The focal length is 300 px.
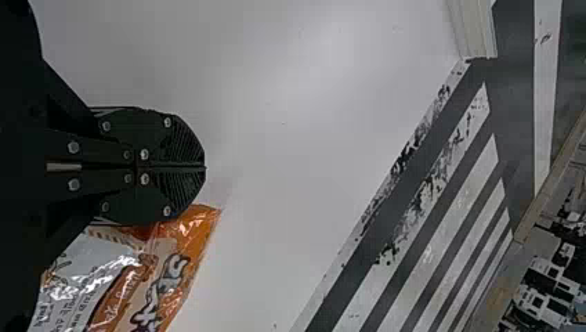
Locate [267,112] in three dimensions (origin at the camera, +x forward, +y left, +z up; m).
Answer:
(0.258, 0.026, 0.045)

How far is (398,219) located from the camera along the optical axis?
2.14m

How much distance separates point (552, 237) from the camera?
16.593ft

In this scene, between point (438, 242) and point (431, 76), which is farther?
point (438, 242)

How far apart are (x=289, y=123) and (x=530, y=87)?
3.76 meters

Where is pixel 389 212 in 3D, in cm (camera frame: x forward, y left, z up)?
(201.9, -61.4, -32.1)

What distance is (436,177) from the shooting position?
91.15 inches

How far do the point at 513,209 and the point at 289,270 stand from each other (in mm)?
5206

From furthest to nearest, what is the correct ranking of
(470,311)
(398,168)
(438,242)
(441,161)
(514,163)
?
(470,311) > (514,163) > (438,242) > (441,161) > (398,168)

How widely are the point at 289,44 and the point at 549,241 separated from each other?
260.66 inches

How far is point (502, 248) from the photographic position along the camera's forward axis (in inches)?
191.19

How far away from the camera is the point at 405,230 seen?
2281 millimetres

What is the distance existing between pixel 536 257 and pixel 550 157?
353.7 centimetres

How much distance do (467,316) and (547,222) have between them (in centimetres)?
223.5

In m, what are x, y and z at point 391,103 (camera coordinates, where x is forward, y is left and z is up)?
(0.366, -0.115, 0.075)

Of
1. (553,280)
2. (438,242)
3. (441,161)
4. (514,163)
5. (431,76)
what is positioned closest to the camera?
(431,76)

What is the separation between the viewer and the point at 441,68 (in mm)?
412

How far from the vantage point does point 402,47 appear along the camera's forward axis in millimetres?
344

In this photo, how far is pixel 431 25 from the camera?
0.37m

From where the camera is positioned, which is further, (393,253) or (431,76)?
(393,253)

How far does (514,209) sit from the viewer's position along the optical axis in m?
4.50

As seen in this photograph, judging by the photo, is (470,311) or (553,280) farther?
(553,280)

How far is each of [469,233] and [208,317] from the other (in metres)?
3.73
